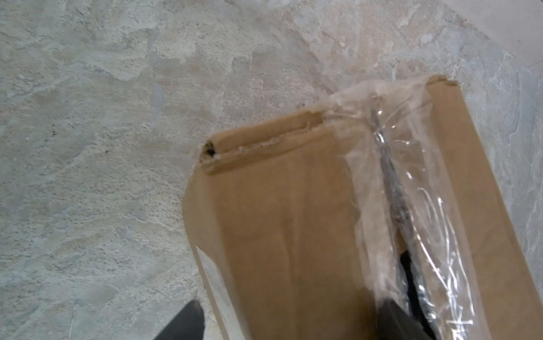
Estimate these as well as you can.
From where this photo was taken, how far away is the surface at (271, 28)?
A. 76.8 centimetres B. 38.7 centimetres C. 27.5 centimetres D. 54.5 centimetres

C

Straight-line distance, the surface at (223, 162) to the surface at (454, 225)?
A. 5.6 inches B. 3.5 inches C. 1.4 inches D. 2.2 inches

B

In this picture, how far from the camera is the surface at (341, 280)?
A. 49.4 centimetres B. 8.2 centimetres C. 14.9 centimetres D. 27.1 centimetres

B

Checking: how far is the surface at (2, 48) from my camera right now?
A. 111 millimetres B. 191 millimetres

B

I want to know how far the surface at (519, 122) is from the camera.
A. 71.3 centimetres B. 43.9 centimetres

B

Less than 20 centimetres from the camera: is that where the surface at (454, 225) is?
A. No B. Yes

B

